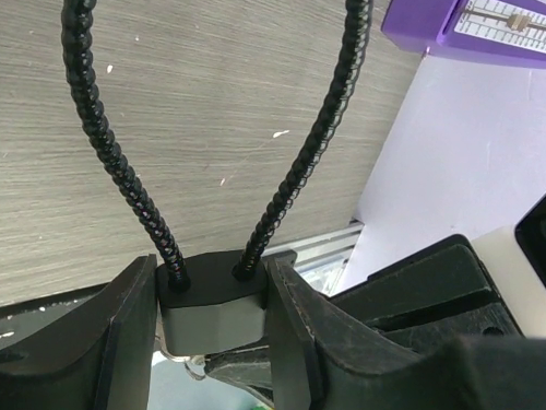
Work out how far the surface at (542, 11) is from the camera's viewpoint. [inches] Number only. 20.5
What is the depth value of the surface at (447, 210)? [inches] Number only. 29.7
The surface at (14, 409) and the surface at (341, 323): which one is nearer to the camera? surface at (14, 409)
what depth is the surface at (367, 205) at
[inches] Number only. 32.5
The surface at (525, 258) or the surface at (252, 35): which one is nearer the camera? surface at (525, 258)
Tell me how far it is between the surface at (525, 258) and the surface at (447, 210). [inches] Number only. 21.8
